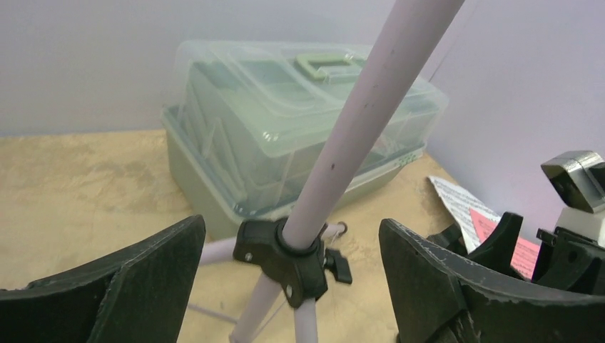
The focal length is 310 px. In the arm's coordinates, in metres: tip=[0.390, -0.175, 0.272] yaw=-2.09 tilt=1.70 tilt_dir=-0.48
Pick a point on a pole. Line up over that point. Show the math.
Pole: at (419, 19)
Going straight down, the gripper lands at: (269, 268)
Gap right in the picture: about 0.010 m
Gap up in the picture: about 0.005 m
Picture right, in the arm's axes = (cos(yaw), sin(yaw)) = (cos(-2.09), sin(-2.09)) = (-0.496, -0.868)
Picture up, in the arm's axes = (-sin(yaw), cos(yaw)) = (0.868, -0.496)
Move = gap right * picture right + gap up * picture up = 0.010 * (-0.496, -0.868) + 0.005 * (0.868, -0.496) = (-0.001, -0.011) m
Goal = tip + move = (0.390, -0.175) + (-0.001, -0.011) = (0.389, -0.186) m
Distance to move = sqrt((-0.001)^2 + (-0.011)^2) = 0.011 m
Lined up before moving (within 0.02 m)? 0.011 < 0.02, so yes
